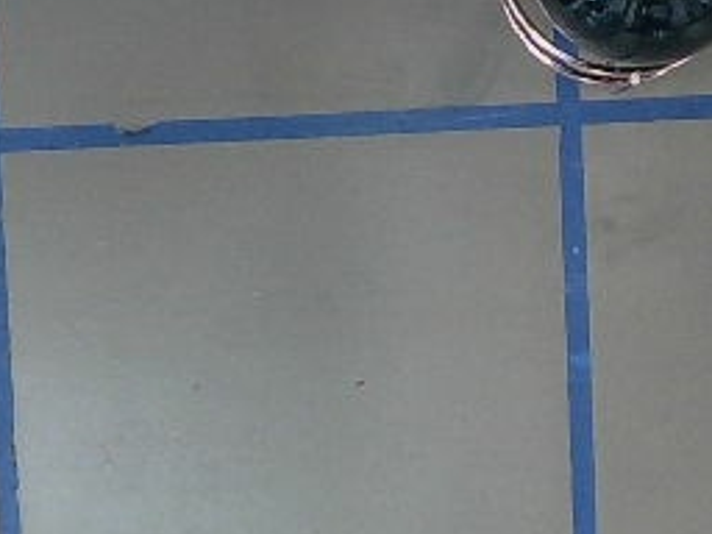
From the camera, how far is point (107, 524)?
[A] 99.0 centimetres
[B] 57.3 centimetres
[B]
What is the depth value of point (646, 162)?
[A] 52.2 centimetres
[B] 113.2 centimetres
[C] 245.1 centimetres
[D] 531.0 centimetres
[A]
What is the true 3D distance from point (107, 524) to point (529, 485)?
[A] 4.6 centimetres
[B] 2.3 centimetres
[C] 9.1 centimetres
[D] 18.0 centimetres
[D]
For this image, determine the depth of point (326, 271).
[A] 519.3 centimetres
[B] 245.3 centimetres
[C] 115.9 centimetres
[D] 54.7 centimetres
[D]
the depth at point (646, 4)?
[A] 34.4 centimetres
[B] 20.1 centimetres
[A]
